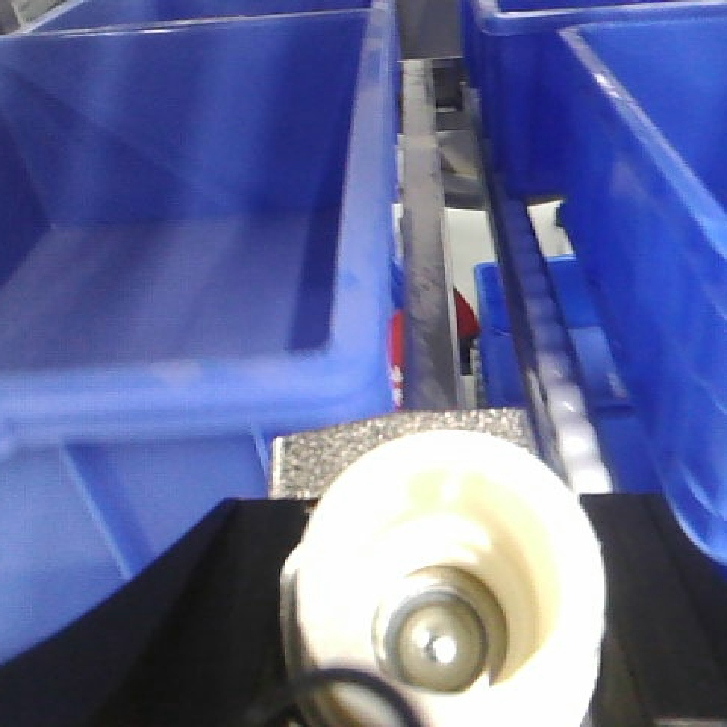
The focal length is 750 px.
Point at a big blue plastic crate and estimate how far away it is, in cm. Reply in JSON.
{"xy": [177, 193], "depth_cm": 69.9}
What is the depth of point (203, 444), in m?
0.268
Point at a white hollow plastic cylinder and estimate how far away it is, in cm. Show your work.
Position in the image: (464, 503)
Endpoints: (296, 579), (603, 579)
Span in the image = 603 − 296 = 307 px
Real span ≈ 3.6 cm
Depth = focal length × real span / span in the image = 750 × 3.6 / 307 = 8.8 cm
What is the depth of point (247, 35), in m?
0.609
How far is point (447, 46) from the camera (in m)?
1.079
